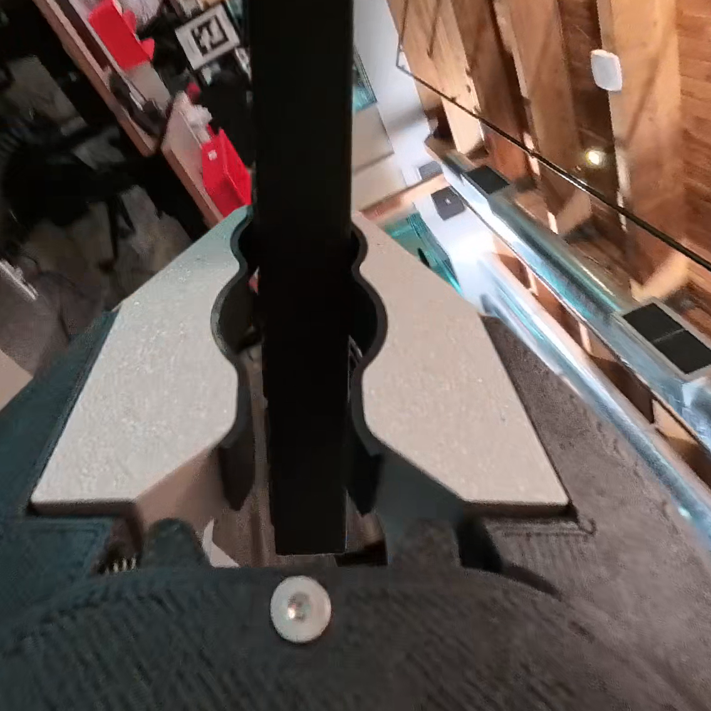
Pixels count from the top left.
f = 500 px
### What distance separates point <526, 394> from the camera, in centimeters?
I'd estimate 8.4 cm.

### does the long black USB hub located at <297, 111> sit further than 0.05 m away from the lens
Yep.

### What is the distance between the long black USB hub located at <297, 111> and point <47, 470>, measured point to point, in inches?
About 3.1 in apart.

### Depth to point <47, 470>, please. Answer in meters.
Its depth is about 0.066 m.

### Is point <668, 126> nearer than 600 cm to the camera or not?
Yep.

